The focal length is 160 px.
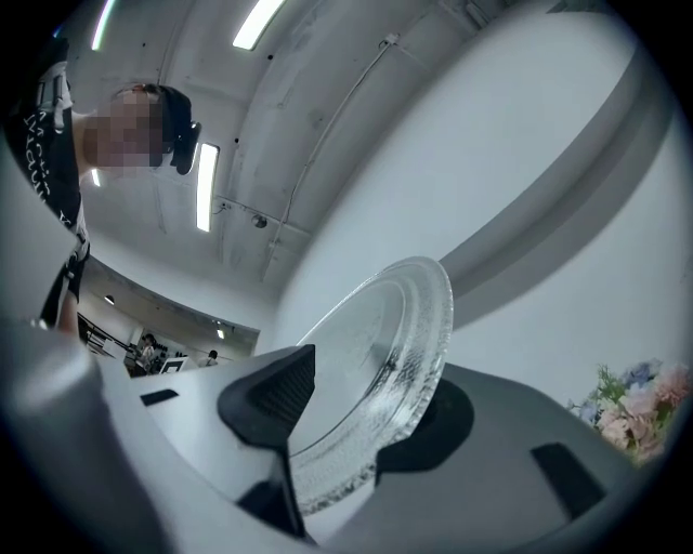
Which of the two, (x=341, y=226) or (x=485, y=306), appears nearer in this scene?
(x=485, y=306)

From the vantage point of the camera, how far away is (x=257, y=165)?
169.5cm

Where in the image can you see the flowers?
(642,394)

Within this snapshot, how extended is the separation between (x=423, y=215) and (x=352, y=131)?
150.3cm

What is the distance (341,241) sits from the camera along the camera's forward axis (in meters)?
1.20

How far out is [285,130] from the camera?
144.2 centimetres

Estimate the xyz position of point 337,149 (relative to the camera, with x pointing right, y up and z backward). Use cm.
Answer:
(-11.1, 132.8, -151.4)

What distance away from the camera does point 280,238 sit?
2.38m

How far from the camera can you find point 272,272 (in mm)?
2916

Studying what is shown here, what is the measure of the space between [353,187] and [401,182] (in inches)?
30.95

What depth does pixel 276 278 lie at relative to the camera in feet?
9.99

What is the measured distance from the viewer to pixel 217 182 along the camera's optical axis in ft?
6.24

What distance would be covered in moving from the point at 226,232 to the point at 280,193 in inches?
48.90

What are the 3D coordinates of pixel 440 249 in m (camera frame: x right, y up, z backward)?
(0.281, 0.072, -0.455)

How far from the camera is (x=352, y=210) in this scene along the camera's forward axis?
1239mm

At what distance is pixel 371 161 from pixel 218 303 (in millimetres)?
3222

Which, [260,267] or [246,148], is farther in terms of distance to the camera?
[260,267]

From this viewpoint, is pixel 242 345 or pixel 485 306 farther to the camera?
pixel 242 345
